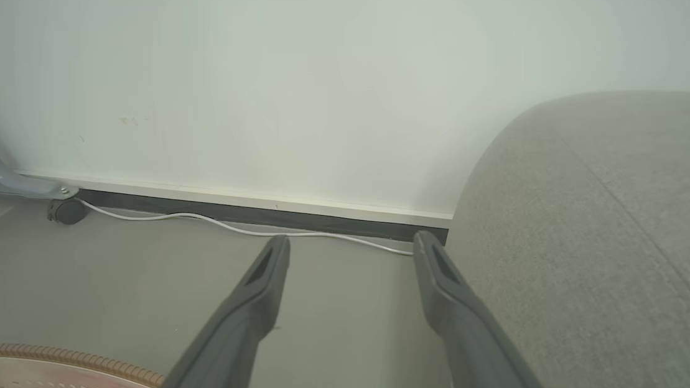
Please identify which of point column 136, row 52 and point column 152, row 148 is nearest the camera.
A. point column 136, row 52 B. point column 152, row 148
A

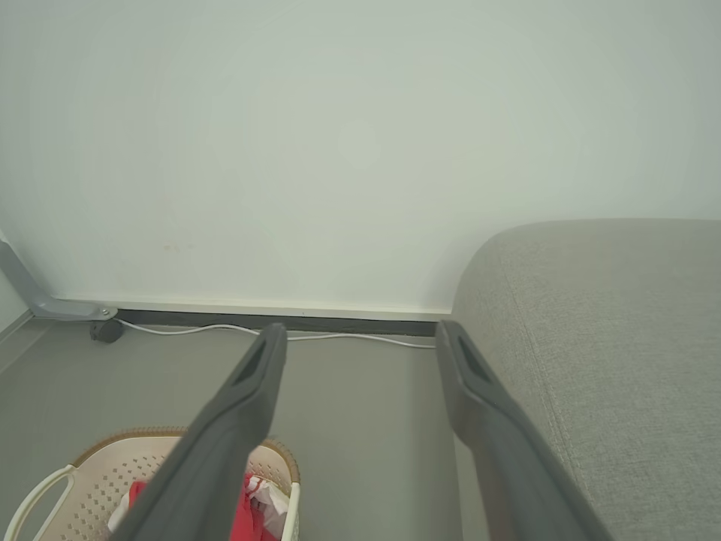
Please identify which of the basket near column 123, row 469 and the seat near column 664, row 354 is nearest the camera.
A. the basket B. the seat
B

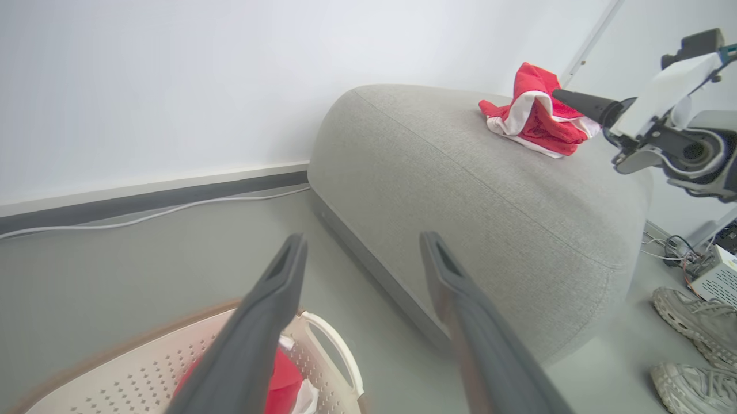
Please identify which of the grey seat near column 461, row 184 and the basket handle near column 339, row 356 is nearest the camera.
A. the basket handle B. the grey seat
A

